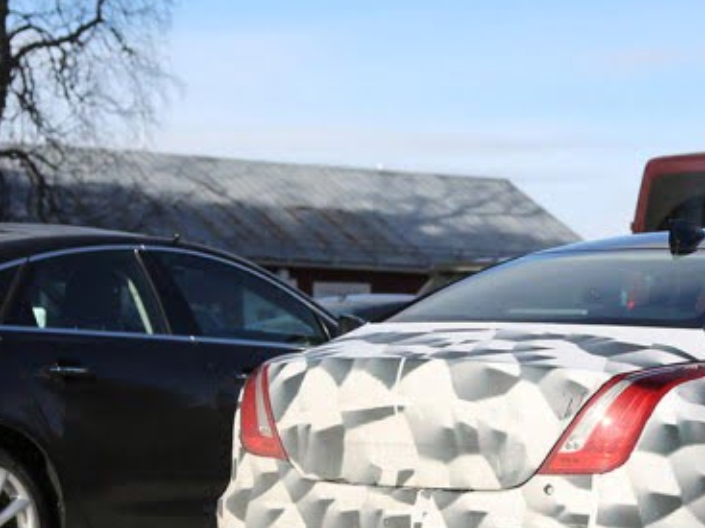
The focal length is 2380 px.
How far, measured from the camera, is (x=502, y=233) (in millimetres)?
56335

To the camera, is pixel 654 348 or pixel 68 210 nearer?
pixel 654 348

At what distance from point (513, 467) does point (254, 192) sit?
47.2 meters

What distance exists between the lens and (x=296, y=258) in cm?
5037

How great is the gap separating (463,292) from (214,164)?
47627 millimetres

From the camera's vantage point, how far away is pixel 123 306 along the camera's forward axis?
9381mm

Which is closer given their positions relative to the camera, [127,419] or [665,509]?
[665,509]

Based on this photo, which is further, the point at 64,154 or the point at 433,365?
the point at 64,154

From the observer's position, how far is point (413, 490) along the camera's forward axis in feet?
21.1

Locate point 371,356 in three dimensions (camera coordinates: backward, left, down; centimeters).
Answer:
(-668, -5, 26)

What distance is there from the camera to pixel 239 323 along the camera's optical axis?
32.1ft

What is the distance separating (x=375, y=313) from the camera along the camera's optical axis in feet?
49.3

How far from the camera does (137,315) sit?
9409mm

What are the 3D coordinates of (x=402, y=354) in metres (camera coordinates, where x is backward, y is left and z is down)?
(-6.62, -0.14, 0.25)

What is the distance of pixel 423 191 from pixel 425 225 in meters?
2.95

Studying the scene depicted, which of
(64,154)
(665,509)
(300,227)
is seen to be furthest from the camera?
(300,227)

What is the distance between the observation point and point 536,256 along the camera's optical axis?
771 centimetres

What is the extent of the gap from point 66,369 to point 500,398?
301 centimetres

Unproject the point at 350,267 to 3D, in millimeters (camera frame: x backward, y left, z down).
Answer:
(-51117, 40, 84)

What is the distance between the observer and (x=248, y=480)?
272 inches

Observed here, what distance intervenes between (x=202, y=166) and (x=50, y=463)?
45.7 meters

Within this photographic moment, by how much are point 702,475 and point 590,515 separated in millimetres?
305

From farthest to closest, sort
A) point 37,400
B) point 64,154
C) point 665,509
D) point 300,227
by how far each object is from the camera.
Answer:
point 300,227, point 64,154, point 37,400, point 665,509
